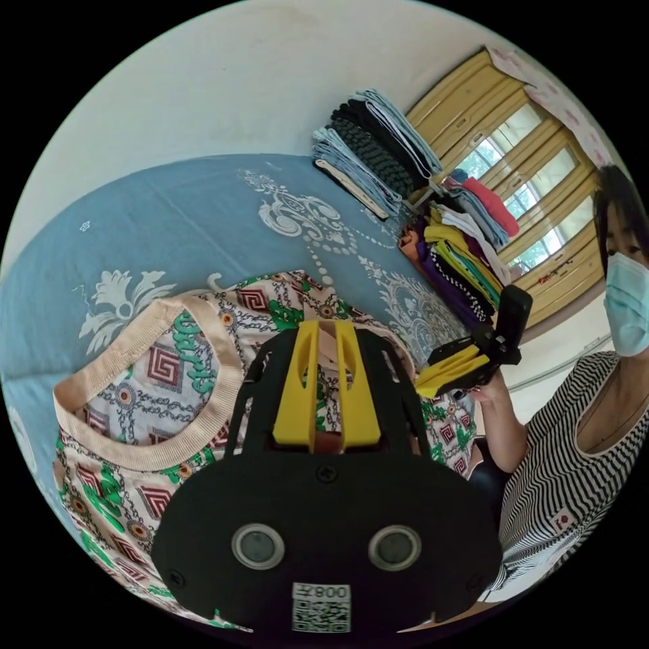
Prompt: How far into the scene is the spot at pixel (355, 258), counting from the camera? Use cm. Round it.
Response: Its depth is about 36 cm.

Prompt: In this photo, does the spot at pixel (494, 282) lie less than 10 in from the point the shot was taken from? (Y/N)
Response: N

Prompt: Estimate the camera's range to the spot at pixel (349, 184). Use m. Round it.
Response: Around 0.49 m.

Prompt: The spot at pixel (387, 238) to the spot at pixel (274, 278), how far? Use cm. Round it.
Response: About 41 cm.

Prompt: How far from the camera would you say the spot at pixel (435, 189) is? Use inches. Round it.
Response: Roughly 29 in from the viewpoint.

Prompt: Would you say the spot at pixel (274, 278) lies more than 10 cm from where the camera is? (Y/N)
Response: Y

